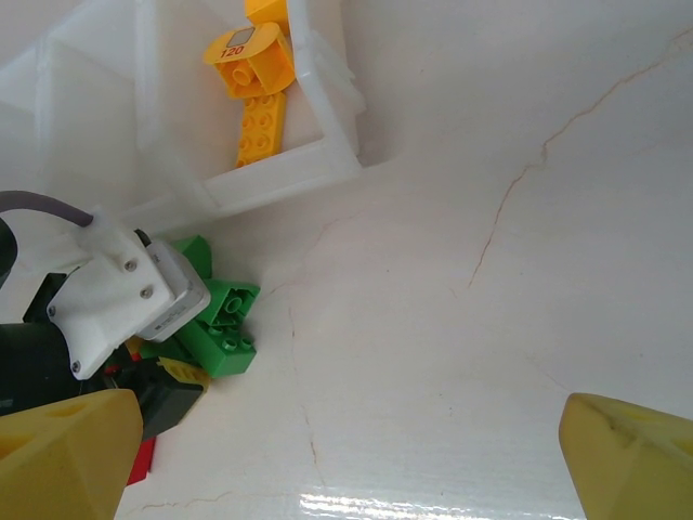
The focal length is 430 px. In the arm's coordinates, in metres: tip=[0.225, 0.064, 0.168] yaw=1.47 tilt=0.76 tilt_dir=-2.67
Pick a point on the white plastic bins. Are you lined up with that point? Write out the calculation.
White plastic bins: at (293, 173)
Where the gripper would land if it went straight down: (479, 360)
Offset right in the picture ≈ -0.100 m
Offset up in the picture ≈ 0.110 m
Picture right, in the arm's axes = (cos(yaw), sin(yaw)) = (cos(1.47), sin(1.47)) = (0.101, 0.995)
Picture up, in the arm's axes = (-sin(yaw), cos(yaw)) = (-0.995, 0.101)
Move = offset right × picture right + offset up × picture up = -0.100 × (0.101, 0.995) + 0.110 × (-0.995, 0.101) = (-0.120, -0.088) m
Target = tip + move = (0.225, 0.064) + (-0.120, -0.088) = (0.105, -0.024) m
Distance to move = √((-0.120)² + (-0.088)²) = 0.149 m
Lined up (within 0.02 m)? 0.149 ≥ 0.02, so no
